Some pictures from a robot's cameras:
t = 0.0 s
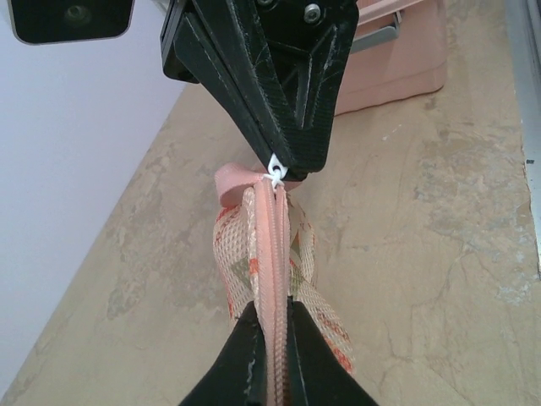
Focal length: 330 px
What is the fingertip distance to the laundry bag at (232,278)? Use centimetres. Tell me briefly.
3 cm.
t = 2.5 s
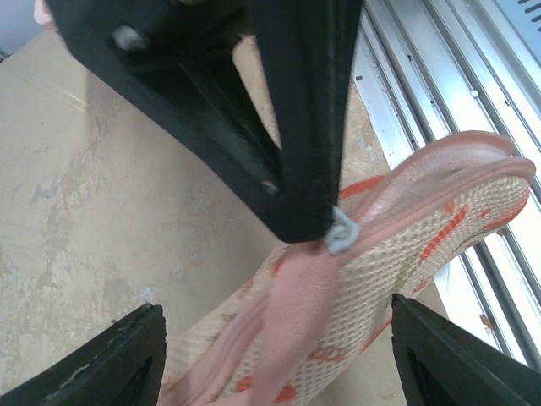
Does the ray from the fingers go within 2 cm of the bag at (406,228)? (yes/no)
No
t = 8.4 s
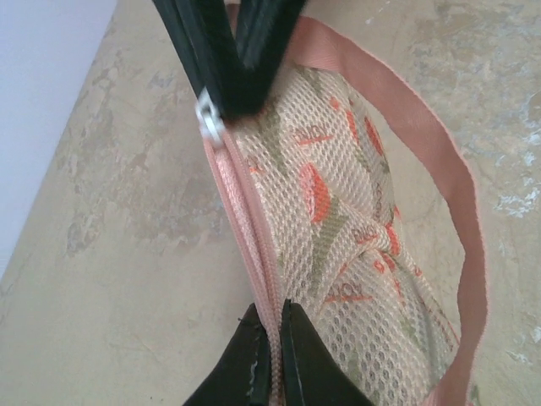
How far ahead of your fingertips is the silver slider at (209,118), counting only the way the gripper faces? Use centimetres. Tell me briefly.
3 cm forward.
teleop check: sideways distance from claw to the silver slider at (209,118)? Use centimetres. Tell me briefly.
2 cm to the left, roughly.
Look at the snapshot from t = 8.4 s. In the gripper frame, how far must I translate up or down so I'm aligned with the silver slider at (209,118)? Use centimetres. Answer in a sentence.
Go 5 cm up.
